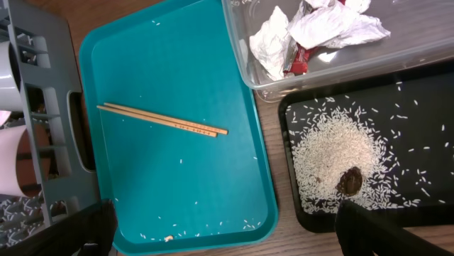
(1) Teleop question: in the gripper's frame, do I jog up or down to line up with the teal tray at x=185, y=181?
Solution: down
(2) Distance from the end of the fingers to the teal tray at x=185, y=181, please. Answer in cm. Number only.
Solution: 30.3
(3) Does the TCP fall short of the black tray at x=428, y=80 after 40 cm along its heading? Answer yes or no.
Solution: No.
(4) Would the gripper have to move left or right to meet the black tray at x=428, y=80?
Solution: right
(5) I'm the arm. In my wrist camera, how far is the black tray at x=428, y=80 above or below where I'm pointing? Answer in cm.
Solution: up by 0.2
